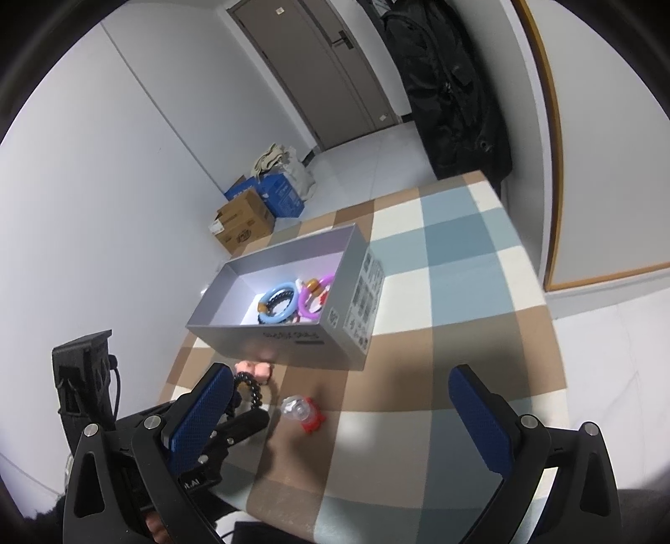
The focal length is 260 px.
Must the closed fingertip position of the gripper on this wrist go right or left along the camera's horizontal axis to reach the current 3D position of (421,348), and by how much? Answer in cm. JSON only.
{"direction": "right", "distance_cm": 5.5}

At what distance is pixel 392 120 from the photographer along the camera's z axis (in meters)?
2.02

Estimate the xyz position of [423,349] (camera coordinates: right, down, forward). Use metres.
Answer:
(0.057, 0.041, 0.173)

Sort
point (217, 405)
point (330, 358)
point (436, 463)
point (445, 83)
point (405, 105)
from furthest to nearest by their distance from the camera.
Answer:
point (405, 105), point (445, 83), point (330, 358), point (436, 463), point (217, 405)

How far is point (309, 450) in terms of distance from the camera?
0.16 meters

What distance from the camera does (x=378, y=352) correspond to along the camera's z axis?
0.621 ft

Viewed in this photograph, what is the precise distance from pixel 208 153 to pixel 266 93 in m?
1.14

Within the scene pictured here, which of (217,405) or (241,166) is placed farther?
(241,166)

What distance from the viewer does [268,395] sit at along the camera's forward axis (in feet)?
0.68

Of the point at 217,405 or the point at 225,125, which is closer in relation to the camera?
the point at 217,405

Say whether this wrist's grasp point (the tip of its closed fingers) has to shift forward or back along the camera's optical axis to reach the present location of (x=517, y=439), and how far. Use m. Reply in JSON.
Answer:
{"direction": "back", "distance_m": 0.075}

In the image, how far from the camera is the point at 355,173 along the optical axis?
1606 millimetres

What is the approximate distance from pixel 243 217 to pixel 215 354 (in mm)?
998

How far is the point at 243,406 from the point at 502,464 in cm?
22.2

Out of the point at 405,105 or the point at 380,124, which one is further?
the point at 380,124

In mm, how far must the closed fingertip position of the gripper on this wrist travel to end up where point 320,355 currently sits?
55

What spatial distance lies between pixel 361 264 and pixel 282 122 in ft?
7.88

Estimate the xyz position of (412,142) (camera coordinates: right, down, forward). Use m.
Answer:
(0.501, -1.069, 1.591)

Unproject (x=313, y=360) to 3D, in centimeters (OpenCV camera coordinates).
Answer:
(-2.2, 5.3, 19.3)

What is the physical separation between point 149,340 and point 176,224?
0.56 meters

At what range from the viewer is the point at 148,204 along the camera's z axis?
2.911 feet

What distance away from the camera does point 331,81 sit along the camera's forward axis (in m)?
1.79

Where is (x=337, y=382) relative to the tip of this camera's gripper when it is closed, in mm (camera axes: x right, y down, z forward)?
(-5, 33, 59)

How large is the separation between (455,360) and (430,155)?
0.45m

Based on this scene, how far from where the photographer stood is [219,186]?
1.30 metres

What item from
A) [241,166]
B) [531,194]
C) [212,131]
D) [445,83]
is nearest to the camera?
[445,83]

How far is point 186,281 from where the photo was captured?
3.472 feet
